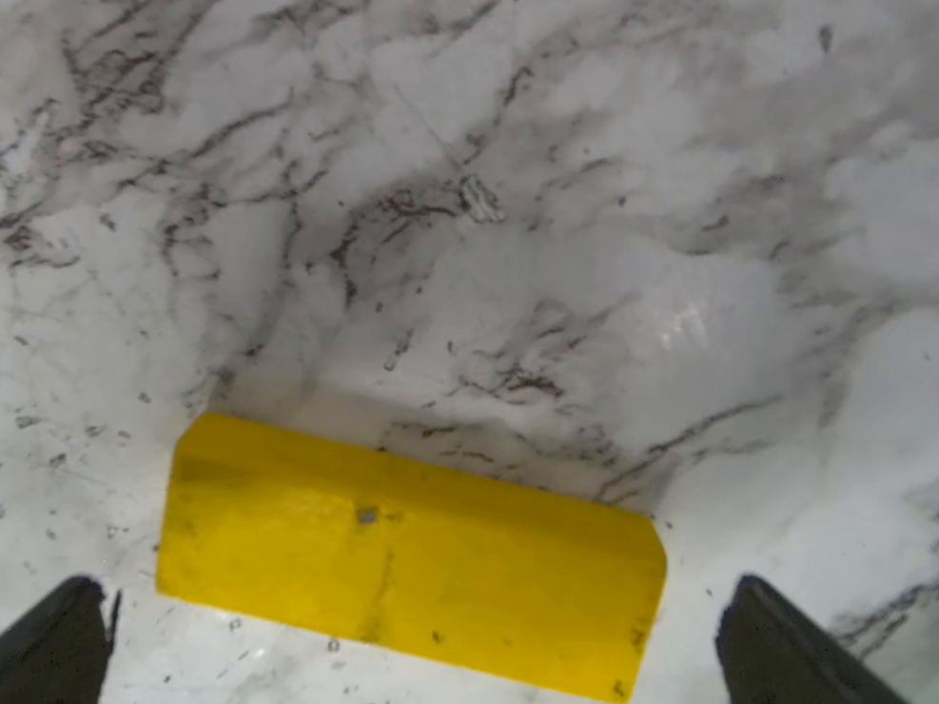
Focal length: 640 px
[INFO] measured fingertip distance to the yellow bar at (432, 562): 20 mm
